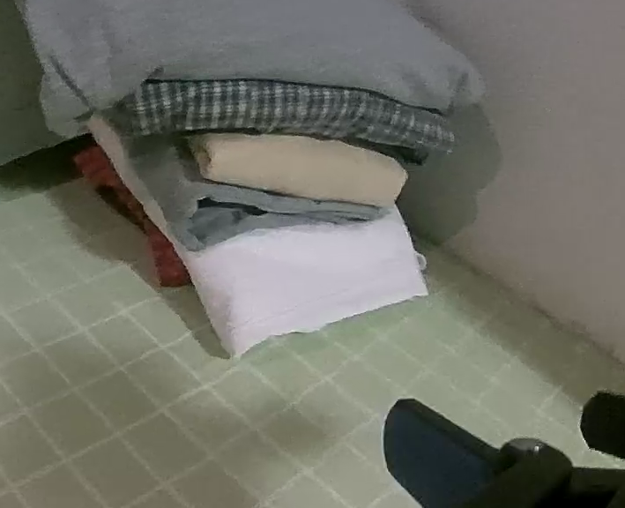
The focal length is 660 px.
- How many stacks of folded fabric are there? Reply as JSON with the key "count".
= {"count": 1}
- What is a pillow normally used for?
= It is normally used to support the head while resting or sleeping.
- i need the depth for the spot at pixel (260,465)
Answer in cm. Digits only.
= 39.9
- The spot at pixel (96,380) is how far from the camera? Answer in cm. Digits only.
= 42.7
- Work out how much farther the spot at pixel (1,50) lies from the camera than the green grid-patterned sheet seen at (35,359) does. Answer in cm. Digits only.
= 8.4
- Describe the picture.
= A stack of folded fabrics and pillow-like items sits on a pale green grid-patterned surface beside a plain wall, with dark gripper parts at the lower right.
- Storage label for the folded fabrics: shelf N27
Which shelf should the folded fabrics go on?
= Shelf N27
